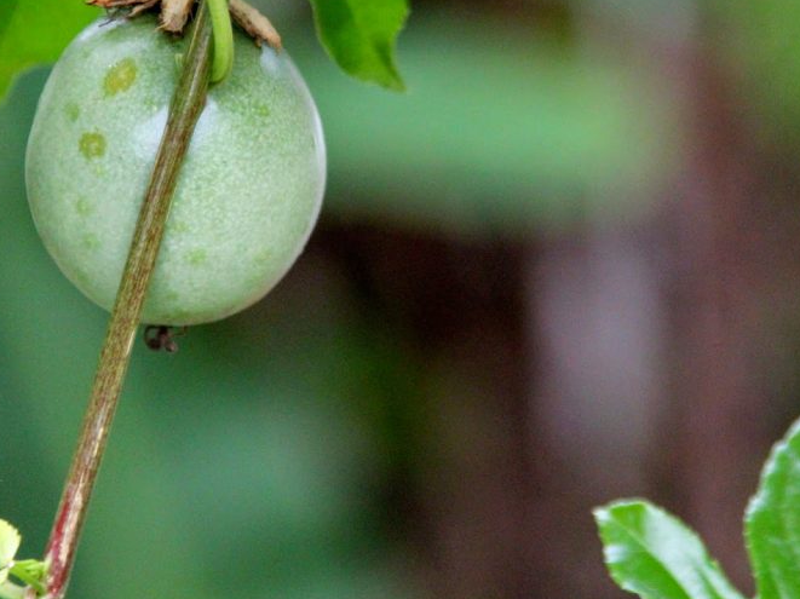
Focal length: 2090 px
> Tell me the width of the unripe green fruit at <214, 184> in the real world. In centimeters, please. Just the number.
5.8
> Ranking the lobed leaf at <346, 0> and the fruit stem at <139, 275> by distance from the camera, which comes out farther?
lobed leaf
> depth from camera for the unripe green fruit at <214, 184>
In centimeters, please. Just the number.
39.8
